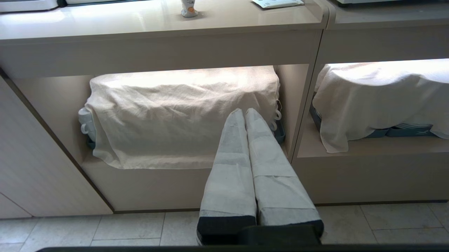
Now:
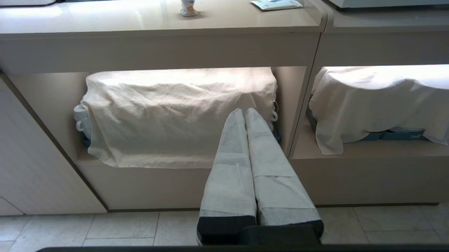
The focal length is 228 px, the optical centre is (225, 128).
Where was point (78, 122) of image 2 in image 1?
[82, 125]
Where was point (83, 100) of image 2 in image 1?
[87, 103]
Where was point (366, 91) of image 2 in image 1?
[370, 87]
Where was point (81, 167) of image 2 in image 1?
[86, 169]
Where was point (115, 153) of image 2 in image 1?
[120, 154]
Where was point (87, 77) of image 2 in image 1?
[91, 80]
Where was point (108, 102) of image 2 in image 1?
[111, 104]
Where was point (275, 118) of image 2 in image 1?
[278, 117]
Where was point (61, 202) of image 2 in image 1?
[68, 204]
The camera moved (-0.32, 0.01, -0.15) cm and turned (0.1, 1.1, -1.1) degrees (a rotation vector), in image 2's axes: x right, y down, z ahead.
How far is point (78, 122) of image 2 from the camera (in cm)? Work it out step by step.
Same point in image 1: (82, 125)
Lens distortion: small
Corrected for the turn = (82, 125) rotated by (-0.1, -1.1, 1.1) degrees = (76, 123)
Parallax in x = 76 - 78 = -2 px, too small to triangulate
Depth ≈ 82.3 cm
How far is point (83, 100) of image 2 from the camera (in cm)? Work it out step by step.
Same point in image 1: (87, 103)
Lens distortion: small
Corrected for the turn = (87, 103) rotated by (-0.1, -1.1, 1.1) degrees = (81, 100)
Parallax in x = 81 - 83 = -2 px, too small to triangulate
Depth ≈ 83.6 cm
